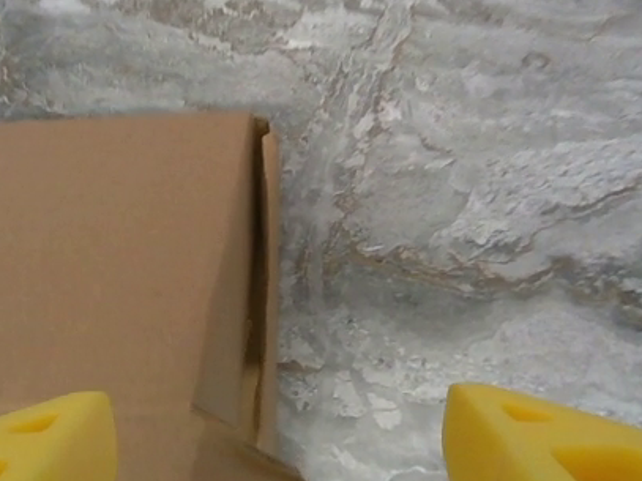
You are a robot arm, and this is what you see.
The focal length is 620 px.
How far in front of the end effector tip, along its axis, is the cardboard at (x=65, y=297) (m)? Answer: 0.107 metres
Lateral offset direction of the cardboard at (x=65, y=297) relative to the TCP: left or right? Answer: Left
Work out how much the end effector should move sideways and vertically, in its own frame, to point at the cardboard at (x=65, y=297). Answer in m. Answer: Left 0.072 metres / down 0.055 metres
